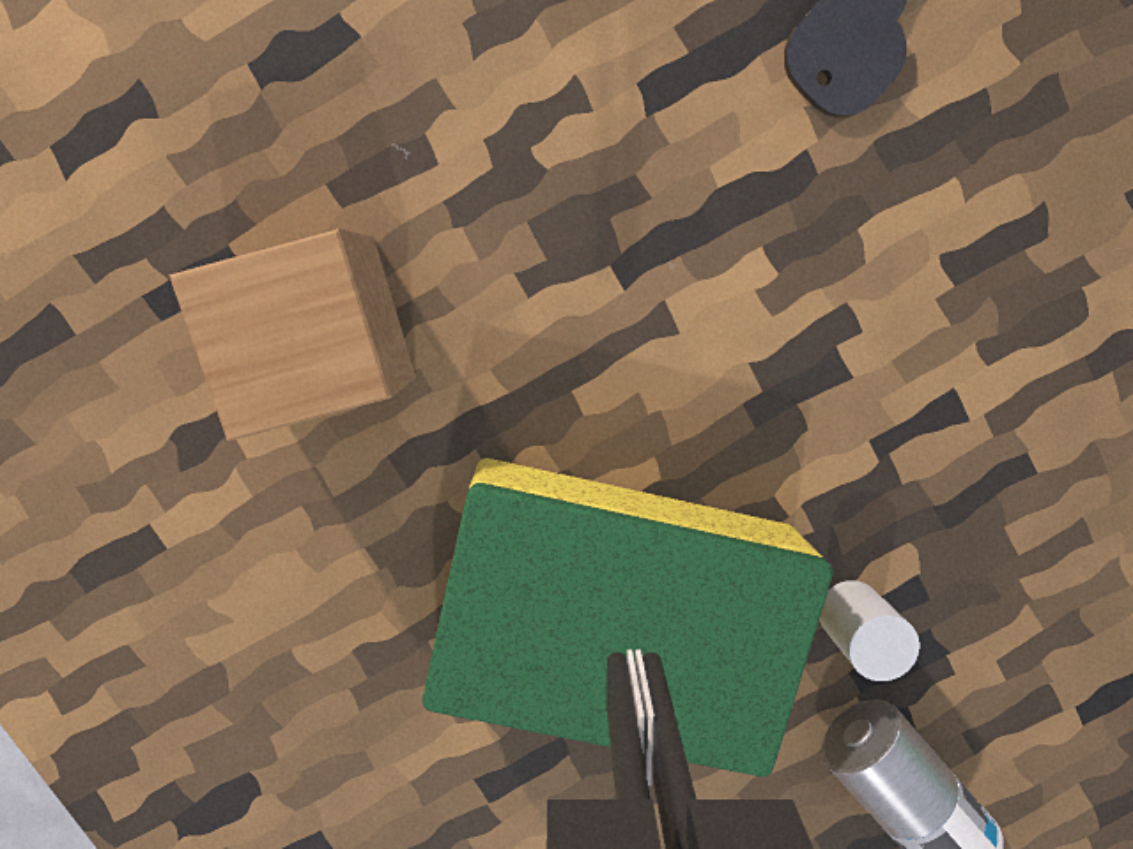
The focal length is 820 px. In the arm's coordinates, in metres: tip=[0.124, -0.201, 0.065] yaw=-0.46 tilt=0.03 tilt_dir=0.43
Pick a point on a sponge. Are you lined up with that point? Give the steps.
Sponge: at (622, 589)
Going straight down, the gripper lands at: (615, 601)
Gap right in the picture ≈ 0.002 m
Gap up in the picture ≈ 0.003 m
Picture right, in the arm's axes = (cos(yaw), sin(yaw)) = (cos(-0.46), sin(-0.46)) = (0.896, -0.444)
Picture up, in the arm's axes = (-sin(yaw), cos(yaw)) = (0.444, 0.896)
Move = gap right × picture right + gap up × picture up = 0.002 × (0.896, -0.444) + 0.003 × (0.444, 0.896) = (0.003, 0.002) m
New position = tip + move = (0.124, -0.201) + (0.003, 0.002) = (0.127, -0.199) m
Length of the move = √(0.003² + 0.002²) = 0.004 m
Lined up (within 0.02 m)? 0.004 < 0.02, so yes
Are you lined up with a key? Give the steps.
Key: at (847, 53)
Going straight down, the gripper lands at: (615, 601)
Gap right in the picture ≈ 0.060 m
Gap up in the picture ≈ 0.137 m
Picture right, in the arm's axes = (cos(yaw), sin(yaw)) = (cos(-0.46), sin(-0.46)) = (0.896, -0.444)
Picture up, in the arm's axes = (-sin(yaw), cos(yaw)) = (0.444, 0.896)
Move = gap right × picture right + gap up × picture up = 0.060 × (0.896, -0.444) + 0.137 × (0.444, 0.896) = (0.115, 0.096) m
New position = tip + move = (0.124, -0.201) + (0.115, 0.096) = (0.239, -0.105) m
Length of the move = √(0.115² + 0.096²) = 0.150 m
Lined up (within 0.02 m)? 0.150 ≥ 0.02, so no
